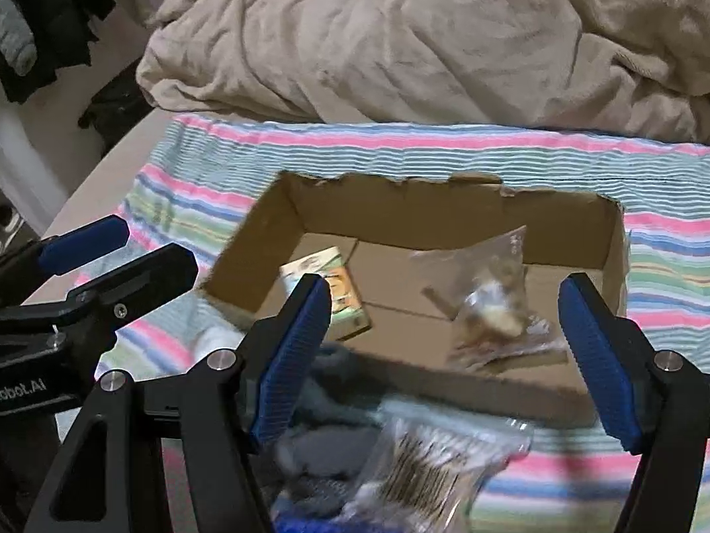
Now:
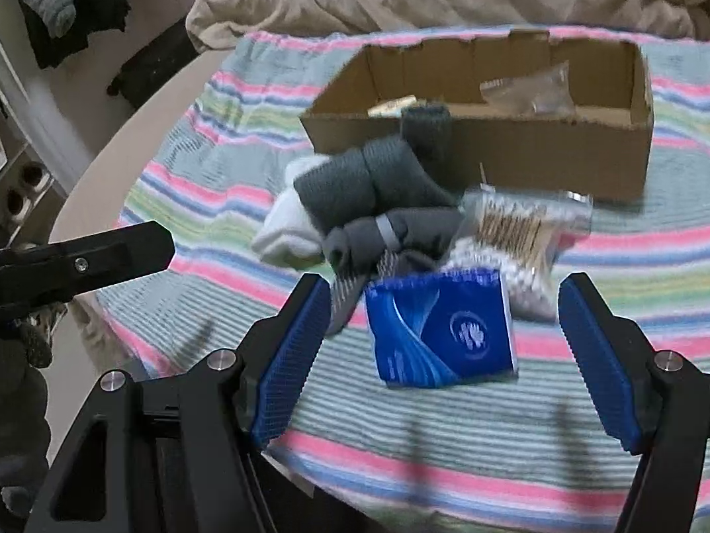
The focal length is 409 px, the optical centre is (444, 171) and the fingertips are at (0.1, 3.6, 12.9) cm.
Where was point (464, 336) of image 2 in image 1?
out of view
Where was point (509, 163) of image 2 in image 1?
[431, 385]
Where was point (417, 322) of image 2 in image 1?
out of view
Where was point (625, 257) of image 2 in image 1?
[565, 483]
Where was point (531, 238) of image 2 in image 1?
[446, 490]
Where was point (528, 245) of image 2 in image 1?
[441, 499]
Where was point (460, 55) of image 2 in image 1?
[391, 197]
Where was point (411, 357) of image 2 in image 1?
out of view
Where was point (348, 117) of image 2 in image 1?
[239, 311]
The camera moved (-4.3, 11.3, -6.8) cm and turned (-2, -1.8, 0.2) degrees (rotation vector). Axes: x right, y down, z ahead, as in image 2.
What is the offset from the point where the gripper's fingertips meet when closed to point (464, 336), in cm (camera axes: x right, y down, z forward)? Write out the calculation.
In image 1: out of view, so can't triangulate
Depth ≈ 19.5 cm
Right of the camera ≈ 1.0 cm
Down from the camera ≈ 8.4 cm
From the fingertips = (right, down, depth) − fingertips = (1.0, 8.4, 19.5) − (0.1, 3.6, 12.9) = (0.9, 4.8, 6.6) cm
Between the fingers? no
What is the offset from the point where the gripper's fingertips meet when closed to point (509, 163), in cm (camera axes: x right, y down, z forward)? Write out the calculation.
In image 1: (431, 385)
Lens distortion: too large to triangulate
Depth ≈ 26.8 cm
Right of the camera = (x − centre x) × depth ÷ focal length = (509 − 444) × 26.8 ÷ 409 = 4.3 cm
Down from the camera = (y − centre y) × depth ÷ focal length = (163 − 171) × 26.8 ÷ 409 = -0.5 cm
From the fingertips = (right, down, depth) − fingertips = (4.3, -0.5, 26.8) − (0.1, 3.6, 12.9) = (4.2, -4.1, 13.9) cm
Between the fingers? no
